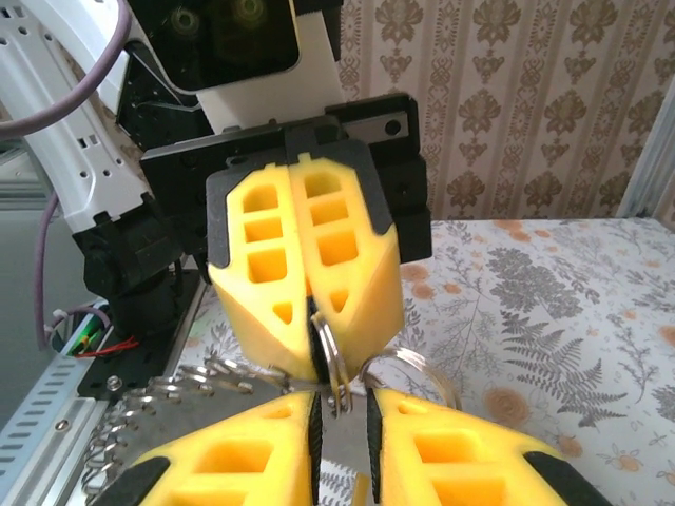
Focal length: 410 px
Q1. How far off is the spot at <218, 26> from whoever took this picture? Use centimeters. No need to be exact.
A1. About 12 cm

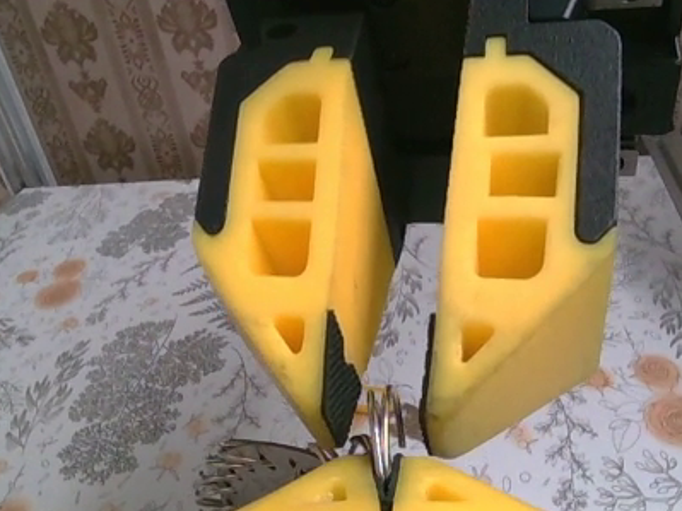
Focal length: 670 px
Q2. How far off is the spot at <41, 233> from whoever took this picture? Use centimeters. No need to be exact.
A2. About 70 cm

